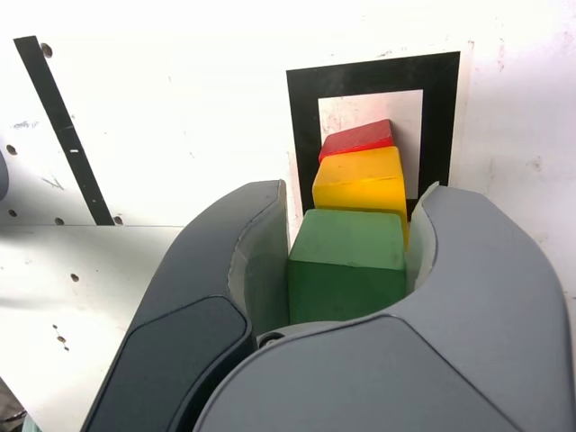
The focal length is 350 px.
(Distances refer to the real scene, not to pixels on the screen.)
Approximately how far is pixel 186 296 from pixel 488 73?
0.658ft

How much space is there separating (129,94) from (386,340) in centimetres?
24.9

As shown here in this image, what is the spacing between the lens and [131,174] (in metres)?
0.277

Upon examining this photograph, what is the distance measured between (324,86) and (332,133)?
0.029 meters

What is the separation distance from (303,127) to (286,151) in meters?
0.021

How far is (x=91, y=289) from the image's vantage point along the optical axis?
0.359 meters

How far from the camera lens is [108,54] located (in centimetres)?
23.4

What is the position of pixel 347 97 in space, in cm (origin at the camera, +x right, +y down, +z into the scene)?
(3.8, -7.3, 21.4)

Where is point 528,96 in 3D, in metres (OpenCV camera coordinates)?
(0.135, -0.066, 0.192)

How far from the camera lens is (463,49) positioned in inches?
7.42

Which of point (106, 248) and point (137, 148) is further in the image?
point (106, 248)

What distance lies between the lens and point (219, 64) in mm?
221

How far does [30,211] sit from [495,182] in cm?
38.4

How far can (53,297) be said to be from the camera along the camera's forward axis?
1.251ft

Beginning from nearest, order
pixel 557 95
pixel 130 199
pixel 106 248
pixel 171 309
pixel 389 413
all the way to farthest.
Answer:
pixel 389 413, pixel 171 309, pixel 557 95, pixel 130 199, pixel 106 248

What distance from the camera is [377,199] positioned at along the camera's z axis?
0.153 m

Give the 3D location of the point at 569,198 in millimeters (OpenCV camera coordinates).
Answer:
(174, -11, 213)

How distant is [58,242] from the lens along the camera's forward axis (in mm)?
335

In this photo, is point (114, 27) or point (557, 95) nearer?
point (557, 95)

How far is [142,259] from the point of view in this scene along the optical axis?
32.1 cm

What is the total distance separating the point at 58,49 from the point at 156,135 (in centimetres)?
8.5

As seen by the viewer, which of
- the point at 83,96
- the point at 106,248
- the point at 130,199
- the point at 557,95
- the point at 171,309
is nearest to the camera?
the point at 171,309

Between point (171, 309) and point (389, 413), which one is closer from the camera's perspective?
point (389, 413)
